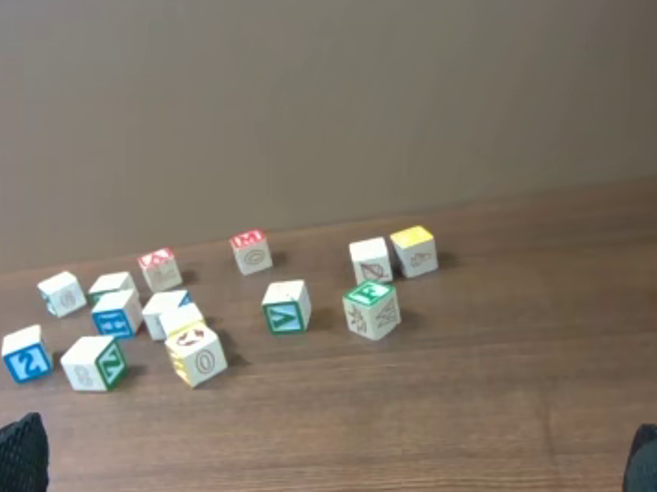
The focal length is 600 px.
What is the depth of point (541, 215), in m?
0.563
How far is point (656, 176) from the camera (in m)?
0.587
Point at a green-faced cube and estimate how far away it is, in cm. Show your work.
Position in the image: (369, 302)
Edges: (364, 282), (379, 339)
Apparent span = sqrt((379 - 364)^2 + (339 - 282)^2) = 59 px
Real span ≈ 4.3 cm
Distance = focal length * real span / apparent span = 600 * 4.3 / 59 = 43.7 cm
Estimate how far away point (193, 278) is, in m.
0.591
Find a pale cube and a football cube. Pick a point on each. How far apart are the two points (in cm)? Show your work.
Pale cube: at (93, 361), depth ≈ 43.5 cm
Football cube: at (23, 354), depth ≈ 47.5 cm
Offset in the image plane ≈ 7.3 cm
Depth offset = 47.5 - 43.5 = 4.0 cm
Distance = sqrt(offset in the image plane^2 + depth offset^2) = sqrt(7.3^2 + 4.0^2) = 8.3 cm
